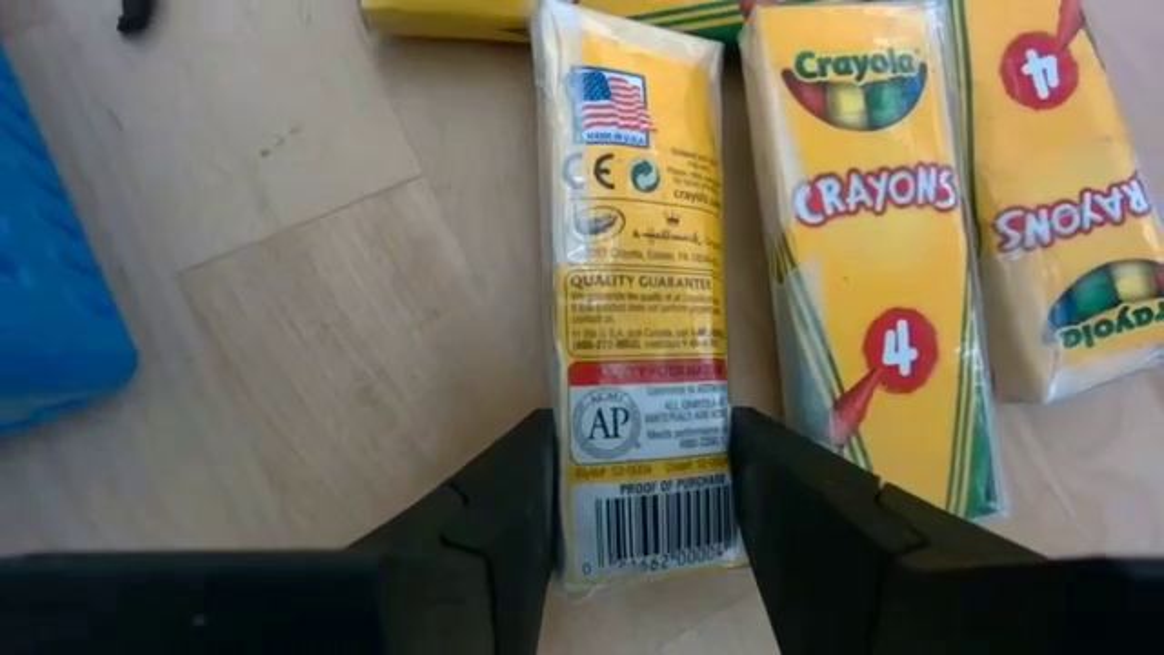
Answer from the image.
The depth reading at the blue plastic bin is 3 inches.
